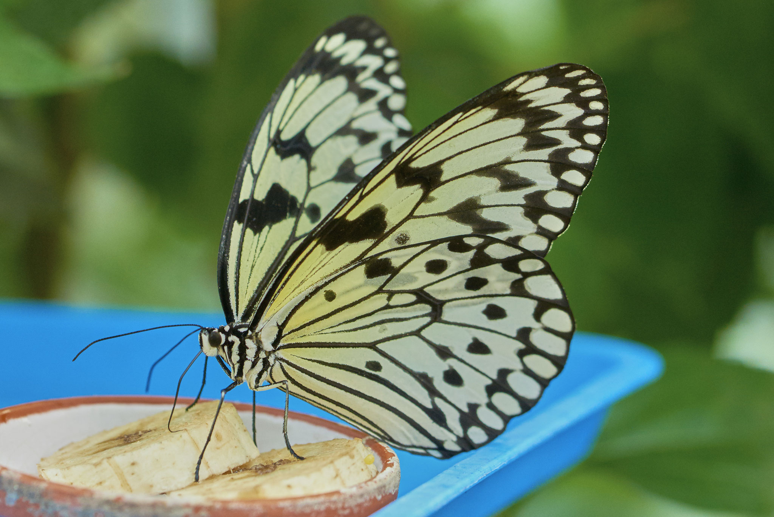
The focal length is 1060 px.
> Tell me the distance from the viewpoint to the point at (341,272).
18.3cm
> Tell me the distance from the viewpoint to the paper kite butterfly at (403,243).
18.0cm
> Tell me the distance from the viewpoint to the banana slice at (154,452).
14.6cm
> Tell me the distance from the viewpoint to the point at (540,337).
17.8cm
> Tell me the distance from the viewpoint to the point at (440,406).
18.3cm
